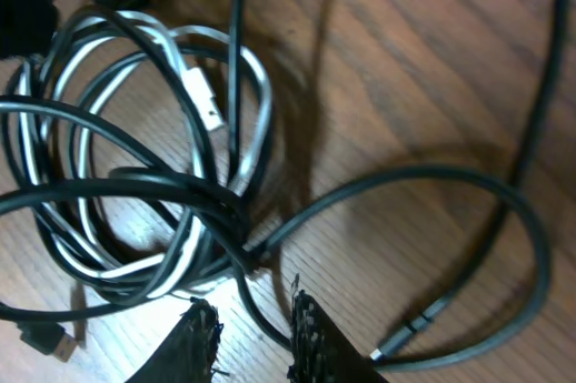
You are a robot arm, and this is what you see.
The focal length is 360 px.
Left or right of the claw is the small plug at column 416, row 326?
Right
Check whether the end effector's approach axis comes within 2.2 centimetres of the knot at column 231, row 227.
Yes
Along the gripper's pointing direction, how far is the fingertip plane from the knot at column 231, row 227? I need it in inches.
1.4 inches
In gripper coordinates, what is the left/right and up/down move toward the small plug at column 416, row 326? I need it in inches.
2.7 inches to the right / 1.5 inches down
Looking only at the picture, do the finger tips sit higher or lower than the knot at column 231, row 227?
Lower
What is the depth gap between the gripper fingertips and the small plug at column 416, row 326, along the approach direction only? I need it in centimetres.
4.0 centimetres
